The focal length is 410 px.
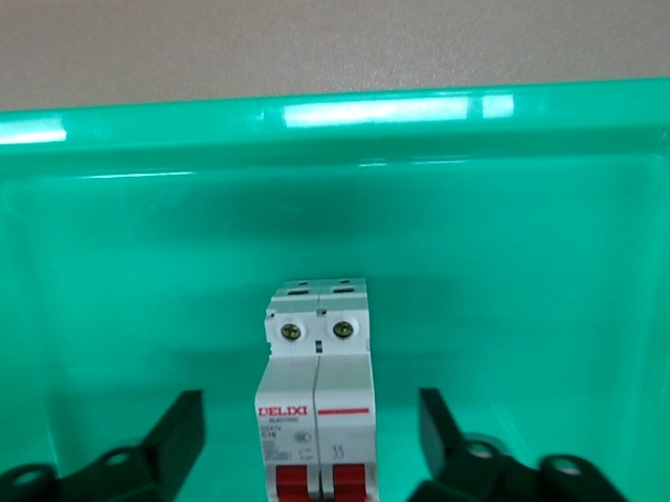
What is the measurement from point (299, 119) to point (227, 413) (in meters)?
0.142

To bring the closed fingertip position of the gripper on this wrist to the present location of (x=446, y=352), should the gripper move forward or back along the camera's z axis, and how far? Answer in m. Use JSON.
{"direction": "forward", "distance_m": 0.020}

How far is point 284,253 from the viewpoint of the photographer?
175 mm

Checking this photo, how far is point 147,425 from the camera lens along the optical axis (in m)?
0.200

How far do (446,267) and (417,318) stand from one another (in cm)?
2.6

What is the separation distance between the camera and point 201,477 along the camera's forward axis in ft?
0.677

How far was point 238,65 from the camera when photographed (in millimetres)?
157

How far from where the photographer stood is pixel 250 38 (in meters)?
0.155

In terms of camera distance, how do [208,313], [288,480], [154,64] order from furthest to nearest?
[208,313]
[154,64]
[288,480]

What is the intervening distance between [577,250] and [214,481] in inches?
8.13

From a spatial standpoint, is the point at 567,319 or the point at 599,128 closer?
the point at 599,128

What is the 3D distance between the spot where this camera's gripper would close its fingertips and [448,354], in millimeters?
66

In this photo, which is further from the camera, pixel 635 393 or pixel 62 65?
pixel 635 393

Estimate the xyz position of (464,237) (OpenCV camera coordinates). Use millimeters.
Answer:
(53, -6, 170)

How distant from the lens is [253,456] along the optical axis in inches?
7.95

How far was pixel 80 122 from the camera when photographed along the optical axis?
0.141m

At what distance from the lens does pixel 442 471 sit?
3.88 inches

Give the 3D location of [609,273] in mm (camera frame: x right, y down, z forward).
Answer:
(116, 9, 172)

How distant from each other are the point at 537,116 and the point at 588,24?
47mm

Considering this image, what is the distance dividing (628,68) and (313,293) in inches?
5.79

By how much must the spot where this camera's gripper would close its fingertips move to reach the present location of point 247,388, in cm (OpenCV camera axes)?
(-3.2, 0.5, 2.9)

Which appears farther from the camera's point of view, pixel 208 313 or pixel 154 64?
pixel 208 313

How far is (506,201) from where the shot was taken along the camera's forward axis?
0.544 ft

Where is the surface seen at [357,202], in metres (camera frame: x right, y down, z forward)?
(0.008, -0.021, 0.168)

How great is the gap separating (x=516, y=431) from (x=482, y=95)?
155 millimetres

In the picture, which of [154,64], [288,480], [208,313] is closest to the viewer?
[288,480]

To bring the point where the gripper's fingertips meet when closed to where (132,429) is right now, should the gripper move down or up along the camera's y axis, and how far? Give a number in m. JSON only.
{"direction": "down", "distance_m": 0.029}
